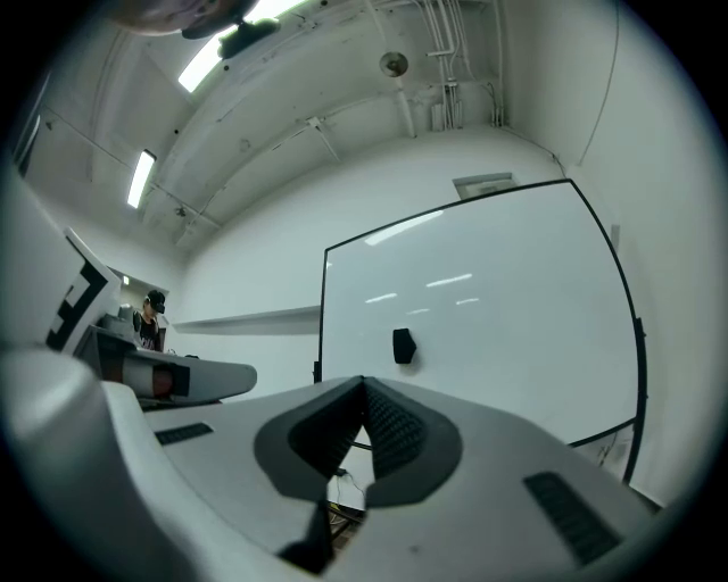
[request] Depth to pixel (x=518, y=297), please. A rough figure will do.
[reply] 42 centimeters
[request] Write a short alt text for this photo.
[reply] A fisheye view from a gripper facing a whiteboard in a white-walled room.
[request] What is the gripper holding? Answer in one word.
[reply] Nothing
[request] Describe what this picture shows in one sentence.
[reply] A gripper with dark textured pads points toward a black-framed whiteboard with a small black object on it, while a person in a dark cap is visible off to the left.
